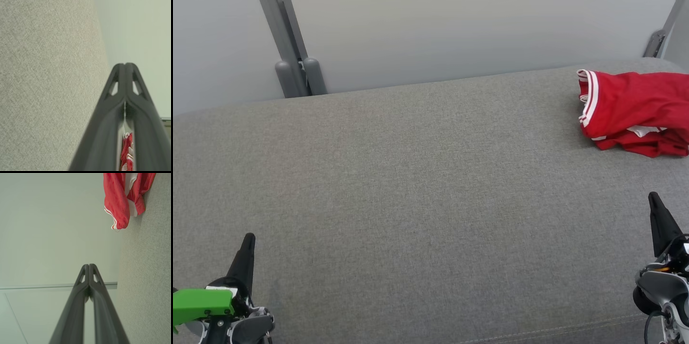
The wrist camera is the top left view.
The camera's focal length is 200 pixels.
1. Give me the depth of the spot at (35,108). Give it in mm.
~195 millimeters.
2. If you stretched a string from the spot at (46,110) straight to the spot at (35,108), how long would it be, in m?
~0.016 meters.
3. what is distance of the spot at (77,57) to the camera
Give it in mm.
~266 millimeters.
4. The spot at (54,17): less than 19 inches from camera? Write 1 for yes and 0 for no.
1
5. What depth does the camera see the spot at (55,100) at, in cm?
~22.2 centimeters.
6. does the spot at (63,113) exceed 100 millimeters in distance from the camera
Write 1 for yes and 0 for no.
1
